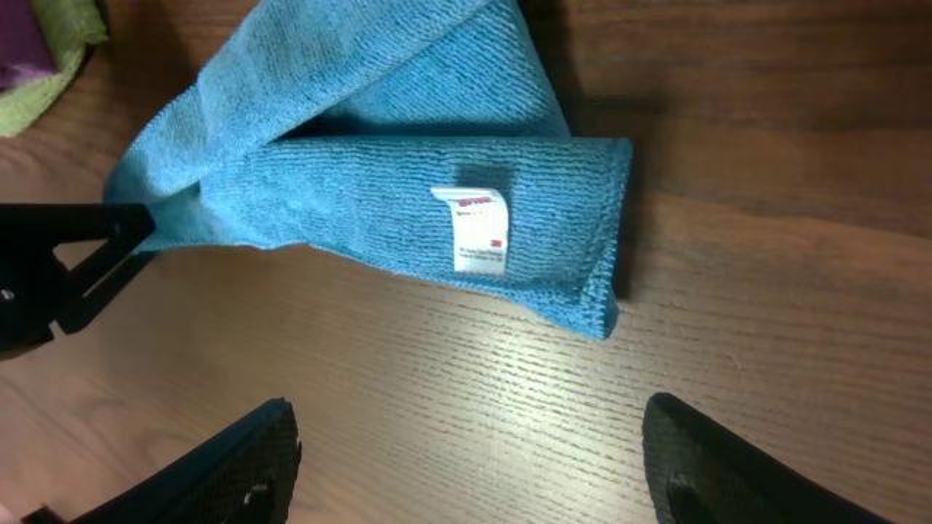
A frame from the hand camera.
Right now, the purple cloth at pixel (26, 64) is 35.2 centimetres from the gripper tips.
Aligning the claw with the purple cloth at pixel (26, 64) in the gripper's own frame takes 26.1 centimetres left and 6.1 centimetres up.
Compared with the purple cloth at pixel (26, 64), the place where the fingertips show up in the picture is lower.
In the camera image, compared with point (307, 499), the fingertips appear higher.
